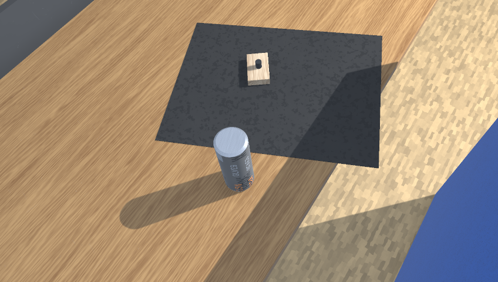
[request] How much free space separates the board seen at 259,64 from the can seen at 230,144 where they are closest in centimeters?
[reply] 18.5
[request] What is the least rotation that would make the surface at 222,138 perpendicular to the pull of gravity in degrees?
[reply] 0
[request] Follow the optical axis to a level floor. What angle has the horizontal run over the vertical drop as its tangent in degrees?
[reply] 31
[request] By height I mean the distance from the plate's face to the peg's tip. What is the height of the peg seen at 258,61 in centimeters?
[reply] 1.5
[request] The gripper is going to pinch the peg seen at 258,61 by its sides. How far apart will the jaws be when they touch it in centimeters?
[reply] 1.3
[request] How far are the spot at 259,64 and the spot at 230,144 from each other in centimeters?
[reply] 27.2
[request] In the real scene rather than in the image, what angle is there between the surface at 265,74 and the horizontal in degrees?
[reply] 0
